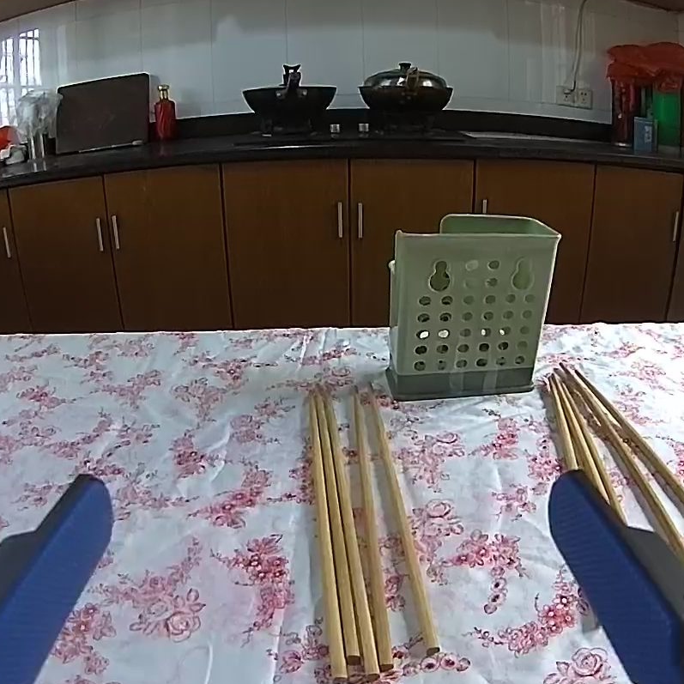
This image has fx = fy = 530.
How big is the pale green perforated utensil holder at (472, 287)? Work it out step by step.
Actual span ~ 15.5 cm
Edge pixels: (470, 394), (476, 214)
Span in the image = sqrt((476 - 470)**2 + (394 - 214)**2) = 180 px
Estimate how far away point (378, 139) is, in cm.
151.9
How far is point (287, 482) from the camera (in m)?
0.341
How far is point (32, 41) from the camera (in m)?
1.767
